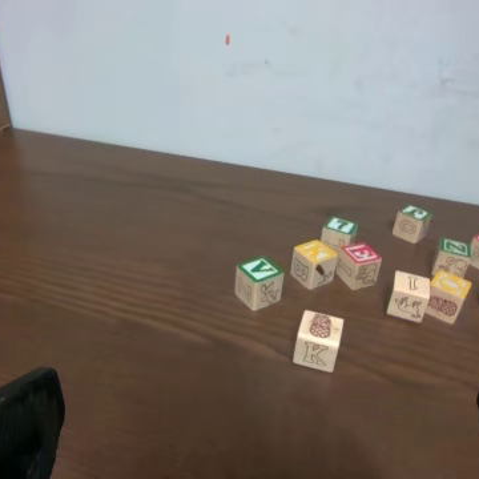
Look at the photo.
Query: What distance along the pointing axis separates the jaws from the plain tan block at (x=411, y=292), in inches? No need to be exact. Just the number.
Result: 9
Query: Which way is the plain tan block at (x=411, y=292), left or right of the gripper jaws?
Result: right
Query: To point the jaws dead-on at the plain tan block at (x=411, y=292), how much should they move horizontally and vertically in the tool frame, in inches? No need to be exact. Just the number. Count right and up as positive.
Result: [5, -5]
